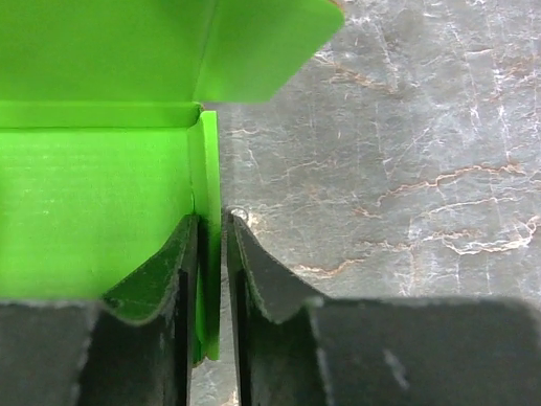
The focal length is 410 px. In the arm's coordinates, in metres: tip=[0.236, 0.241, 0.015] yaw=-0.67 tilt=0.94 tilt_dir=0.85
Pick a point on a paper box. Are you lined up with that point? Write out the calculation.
Paper box: pixel (41, 197)
Where the gripper would land if lowered straight down: (211, 226)
Error right in the image ≈ -0.061 m
Error up in the image ≈ 0.011 m
Image right, in the arm's axes = (cos(yaw), sin(yaw)) = (cos(-0.67), sin(-0.67)) = (0.784, -0.621)
Image up, in the arm's axes = (-sin(yaw), cos(yaw)) = (0.621, 0.784)
Move = error right * image right + error up * image up = -0.061 * (0.784, -0.621) + 0.011 * (0.621, 0.784) = (-0.041, 0.047) m
New position = tip + move = (0.236, 0.241) + (-0.041, 0.047) = (0.195, 0.288) m
Length of the move = sqrt((-0.041)^2 + 0.047^2) = 0.062 m
Lined up (within 0.02 m)? 0.062 >= 0.02, so no
